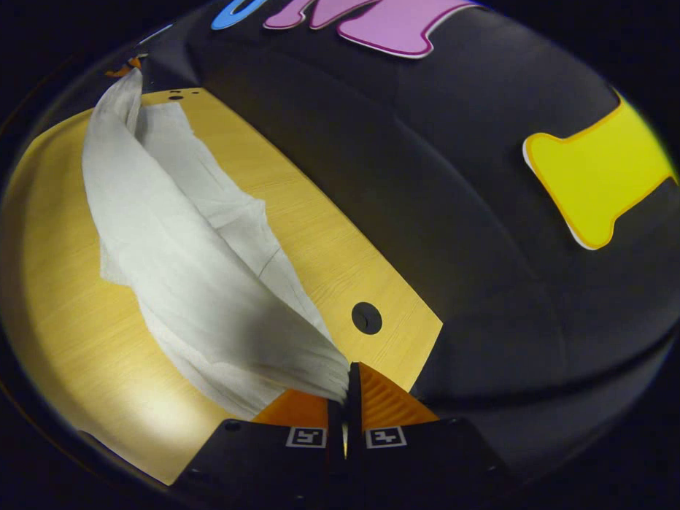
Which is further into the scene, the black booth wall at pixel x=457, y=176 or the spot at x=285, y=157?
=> The spot at x=285, y=157.
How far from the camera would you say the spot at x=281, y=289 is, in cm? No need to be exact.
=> 29 centimetres.
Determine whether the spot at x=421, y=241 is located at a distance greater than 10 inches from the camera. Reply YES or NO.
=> YES.
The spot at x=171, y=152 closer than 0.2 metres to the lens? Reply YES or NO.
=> NO.
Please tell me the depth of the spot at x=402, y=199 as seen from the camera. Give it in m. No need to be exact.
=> 0.34 metres.
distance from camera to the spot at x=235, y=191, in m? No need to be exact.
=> 0.35 metres.
